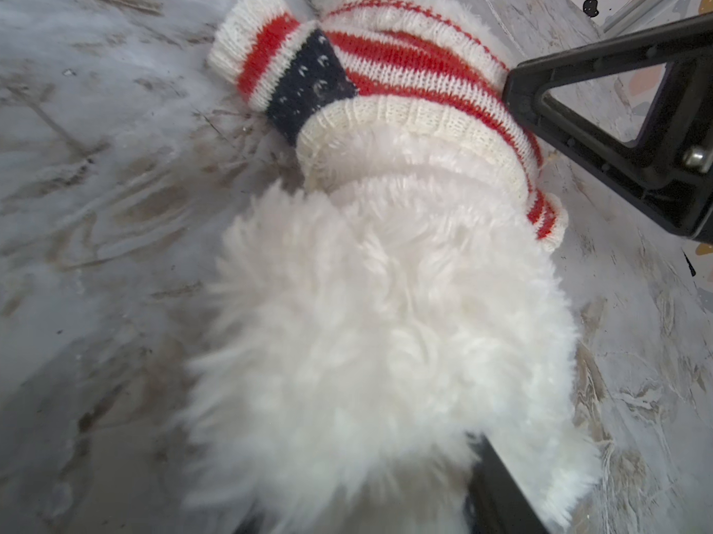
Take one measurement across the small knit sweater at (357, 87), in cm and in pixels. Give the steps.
True size ≈ 13.0 cm
Edge pixels: (211, 51), (524, 129)
Size in pixels = √((524 − 211)² + (129 − 51)²) = 323 px
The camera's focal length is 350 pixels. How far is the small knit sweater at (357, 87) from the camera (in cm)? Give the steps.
Distance from the camera = focal length × true size / size in pixels = 350 × 13.0 / 323 = 14.1 cm
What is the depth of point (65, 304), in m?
0.121
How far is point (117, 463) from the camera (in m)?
0.116
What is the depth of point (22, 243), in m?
0.120
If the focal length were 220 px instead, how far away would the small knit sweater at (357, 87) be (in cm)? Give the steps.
Distance from the camera = focal length × true size / size in pixels = 220 × 13.0 / 323 = 8.9 cm
